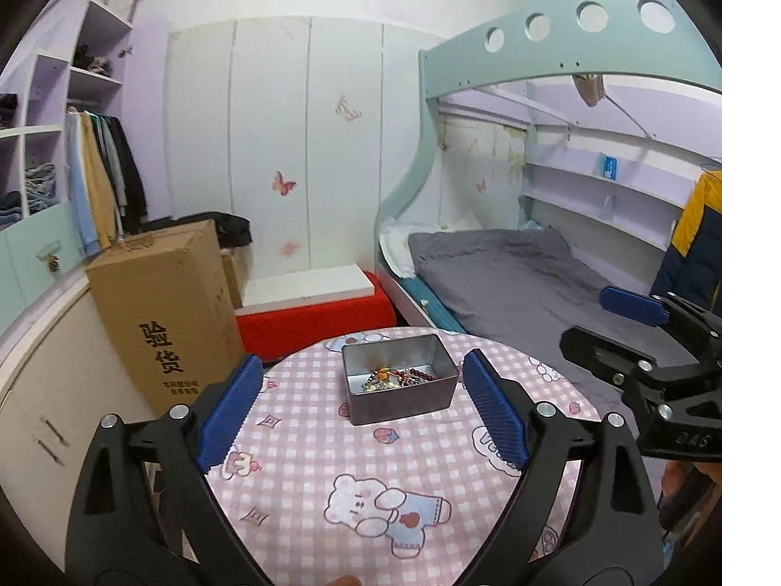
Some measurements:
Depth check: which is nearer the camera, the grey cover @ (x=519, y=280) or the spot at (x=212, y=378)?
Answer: the spot at (x=212, y=378)
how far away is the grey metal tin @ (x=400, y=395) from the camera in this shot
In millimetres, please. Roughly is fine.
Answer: 312 mm
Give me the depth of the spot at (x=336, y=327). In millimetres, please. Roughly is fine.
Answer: 1312 mm
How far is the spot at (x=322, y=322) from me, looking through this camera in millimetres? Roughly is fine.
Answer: 1277 mm
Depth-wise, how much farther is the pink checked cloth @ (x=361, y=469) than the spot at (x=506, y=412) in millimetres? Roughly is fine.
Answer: 193 mm
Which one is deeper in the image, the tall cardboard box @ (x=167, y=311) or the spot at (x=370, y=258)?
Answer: the spot at (x=370, y=258)
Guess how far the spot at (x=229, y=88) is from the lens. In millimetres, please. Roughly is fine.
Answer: 1007 mm
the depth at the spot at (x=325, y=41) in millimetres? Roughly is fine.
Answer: 1030 mm
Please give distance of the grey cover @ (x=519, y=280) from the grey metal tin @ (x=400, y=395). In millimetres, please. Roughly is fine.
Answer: 1025 mm
